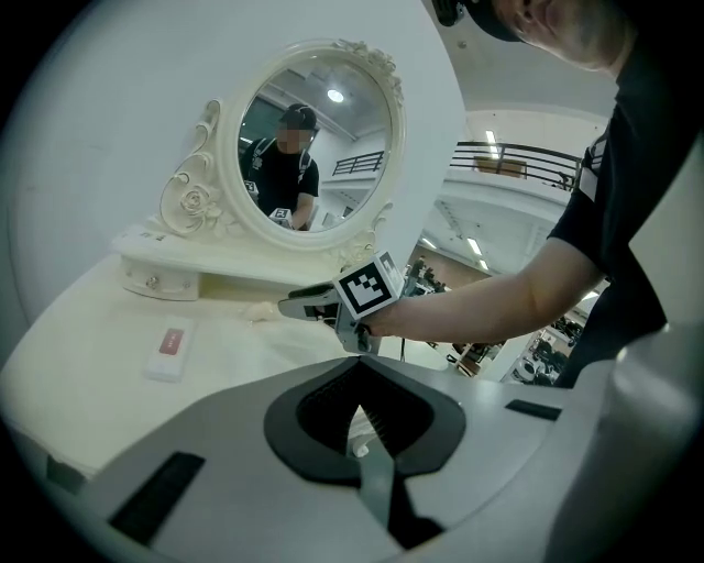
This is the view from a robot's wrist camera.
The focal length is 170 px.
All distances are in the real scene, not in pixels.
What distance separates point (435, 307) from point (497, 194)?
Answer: 290.8 centimeters.
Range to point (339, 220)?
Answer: 55.1 centimeters.
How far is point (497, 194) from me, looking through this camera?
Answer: 185.5 centimeters.
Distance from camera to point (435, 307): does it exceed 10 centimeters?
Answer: Yes.
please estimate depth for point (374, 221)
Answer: 58.6 centimeters.
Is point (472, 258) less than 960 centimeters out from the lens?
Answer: Yes.
